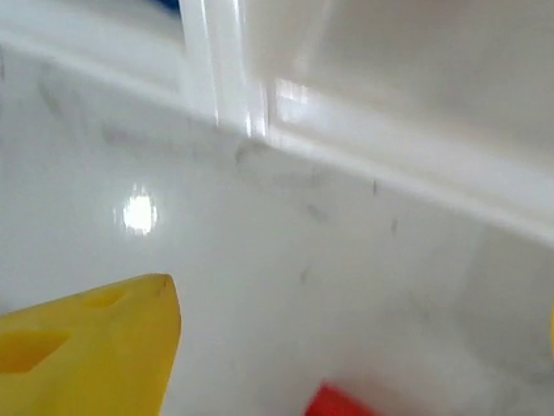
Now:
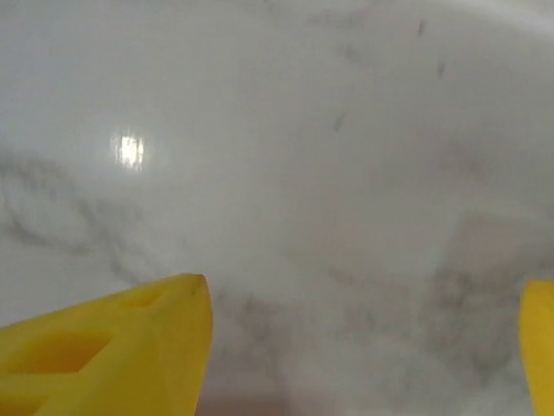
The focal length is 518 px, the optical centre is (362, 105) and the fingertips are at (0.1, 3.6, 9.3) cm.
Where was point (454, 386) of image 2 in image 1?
out of view
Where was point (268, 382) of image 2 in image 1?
out of view
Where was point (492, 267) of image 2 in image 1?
[452, 409]
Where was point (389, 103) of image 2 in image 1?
[349, 256]
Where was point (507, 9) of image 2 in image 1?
[438, 193]
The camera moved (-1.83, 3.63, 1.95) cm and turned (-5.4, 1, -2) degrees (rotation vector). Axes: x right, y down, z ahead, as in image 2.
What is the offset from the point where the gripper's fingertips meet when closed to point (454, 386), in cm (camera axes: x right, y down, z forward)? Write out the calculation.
Match in image 1: out of view, so can't triangulate
Depth ≈ 15.6 cm
Right of the camera = (x − centre x) × depth / focal length = (454 − 362) × 15.6 / 518 = 2.8 cm
Down from the camera = (y − centre y) × depth / focal length = (386 − 105) × 15.6 / 518 = 8.5 cm
From the fingertips = (right, down, depth) − fingertips = (2.8, 8.5, 15.6) − (0.1, 3.6, 9.3) = (2.7, 4.9, 6.3) cm
Would the fingertips close on that exact spot? no
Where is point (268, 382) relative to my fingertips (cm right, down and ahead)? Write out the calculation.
Match in image 1: out of view, so can't triangulate
Depth ≈ 16.4 cm
Right of the camera = (x − centre x) × depth / focal length = (268 − 362) × 16.4 / 518 = -3.0 cm
Down from the camera = (y − centre y) × depth / focal length = (382 − 105) × 16.4 / 518 = 8.8 cm
From the fingertips = (right, down, depth) − fingertips = (-3.0, 8.8, 16.4) − (0.1, 3.6, 9.3) = (-3.1, 5.2, 7.1) cm
Would the fingertips close on that exact spot? no
